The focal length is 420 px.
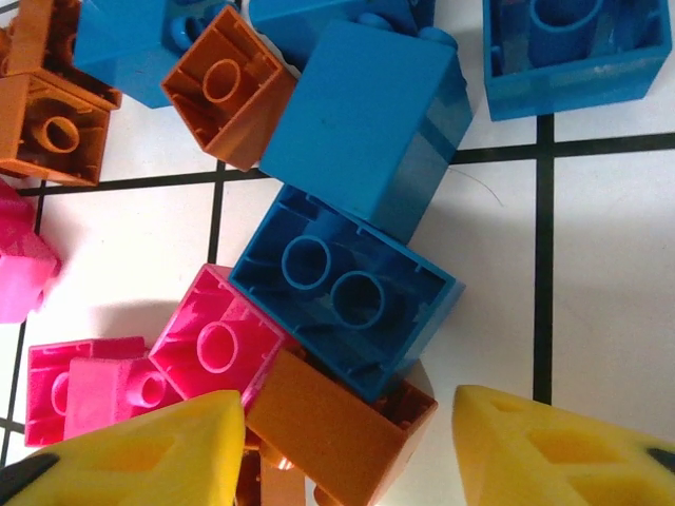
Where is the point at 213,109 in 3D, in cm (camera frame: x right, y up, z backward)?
(-3.8, 4.6, -12.9)

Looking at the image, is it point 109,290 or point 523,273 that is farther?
point 109,290

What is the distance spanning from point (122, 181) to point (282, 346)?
0.108m

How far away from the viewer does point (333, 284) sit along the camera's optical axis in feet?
0.326

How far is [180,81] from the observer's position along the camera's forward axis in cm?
12.5

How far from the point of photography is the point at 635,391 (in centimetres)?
8.7

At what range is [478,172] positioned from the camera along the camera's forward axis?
10.7 centimetres

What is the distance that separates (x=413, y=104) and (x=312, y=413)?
2.65 inches

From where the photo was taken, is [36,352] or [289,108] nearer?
[289,108]

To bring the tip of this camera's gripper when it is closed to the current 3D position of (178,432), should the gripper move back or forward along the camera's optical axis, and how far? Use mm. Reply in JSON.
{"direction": "back", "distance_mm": 23}

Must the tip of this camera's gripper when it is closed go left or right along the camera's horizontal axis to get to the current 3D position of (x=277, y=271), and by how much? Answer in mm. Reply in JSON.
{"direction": "left", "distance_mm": 17}

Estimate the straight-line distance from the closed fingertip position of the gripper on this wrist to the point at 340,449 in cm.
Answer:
1.0

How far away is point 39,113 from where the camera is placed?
151 mm

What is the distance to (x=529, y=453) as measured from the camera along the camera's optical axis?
0.062 meters

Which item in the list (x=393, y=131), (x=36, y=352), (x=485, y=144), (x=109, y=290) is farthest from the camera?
(x=109, y=290)

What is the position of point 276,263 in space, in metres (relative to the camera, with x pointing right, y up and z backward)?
(-0.015, -0.001, -0.106)

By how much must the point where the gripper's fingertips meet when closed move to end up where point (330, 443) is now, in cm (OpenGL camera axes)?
(-0.3, -0.4, 0.7)

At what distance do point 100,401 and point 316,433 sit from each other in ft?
0.206

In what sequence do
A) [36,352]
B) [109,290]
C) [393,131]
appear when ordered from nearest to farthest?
[393,131] → [36,352] → [109,290]

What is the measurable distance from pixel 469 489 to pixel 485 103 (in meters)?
0.091

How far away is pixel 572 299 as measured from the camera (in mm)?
94

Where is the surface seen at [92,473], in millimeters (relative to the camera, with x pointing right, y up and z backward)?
(-35, -31, -59)

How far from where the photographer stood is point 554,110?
0.322 ft

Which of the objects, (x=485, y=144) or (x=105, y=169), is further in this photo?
(x=105, y=169)

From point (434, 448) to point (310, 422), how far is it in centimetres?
3.5

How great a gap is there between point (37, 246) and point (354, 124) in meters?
0.148

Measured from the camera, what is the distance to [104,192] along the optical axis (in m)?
0.166
